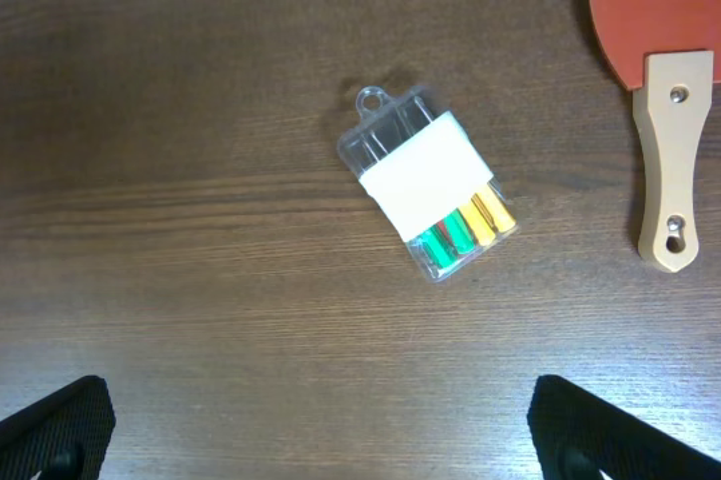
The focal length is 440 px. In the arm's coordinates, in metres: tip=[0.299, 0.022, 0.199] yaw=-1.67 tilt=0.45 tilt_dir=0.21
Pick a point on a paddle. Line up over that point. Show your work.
Paddle: at (665, 161)
Spot straight below the gripper: (360, 289)
Gap right in the picture ≈ 0.182 m
Gap up in the picture ≈ 0.083 m
Picture right, in the arm's axes = (cos(yaw), sin(yaw)) = (cos(-1.67), sin(-1.67)) = (-0.099, -0.995)
Picture up, in the arm's axes = (-sin(yaw), cos(yaw)) = (0.995, -0.099)
Move = gap right · picture right + gap up · picture up = 0.182 · (-0.099, -0.995) + 0.083 · (0.995, -0.099) = (0.065, -0.189) m
New position = tip + move = (0.299, 0.022) + (0.065, -0.189) = (0.364, -0.167) m
Distance to move = √(0.065² + (-0.189)²) = 0.200 m
Lined up before the move (within 0.02 m)? 0.200 ≥ 0.02, so no
